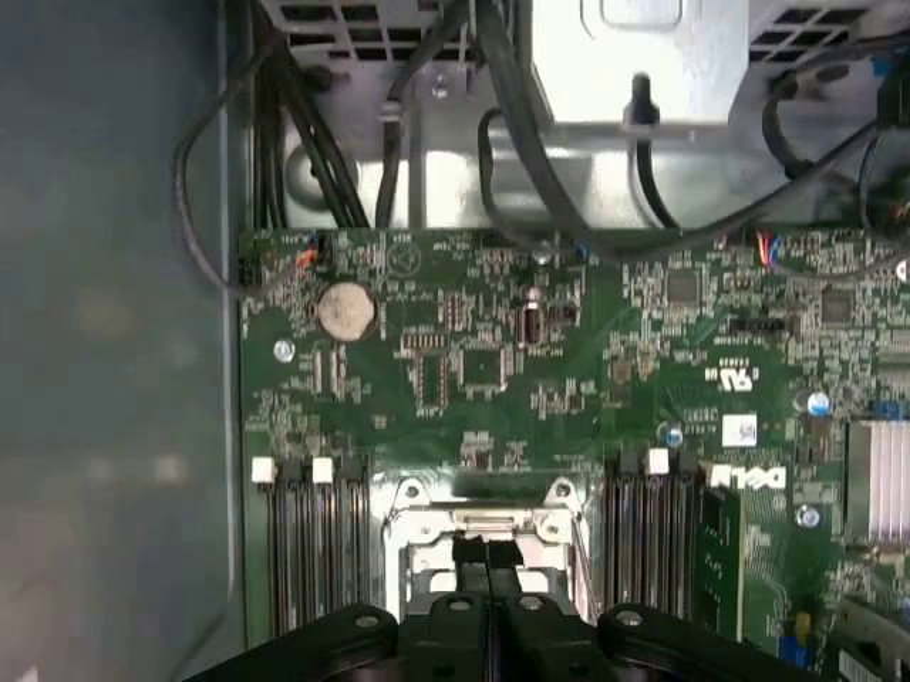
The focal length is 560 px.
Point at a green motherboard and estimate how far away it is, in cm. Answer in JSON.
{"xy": [478, 363], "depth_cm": 21.0}
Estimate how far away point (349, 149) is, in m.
0.223
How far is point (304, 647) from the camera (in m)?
0.097
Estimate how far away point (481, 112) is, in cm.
21.9
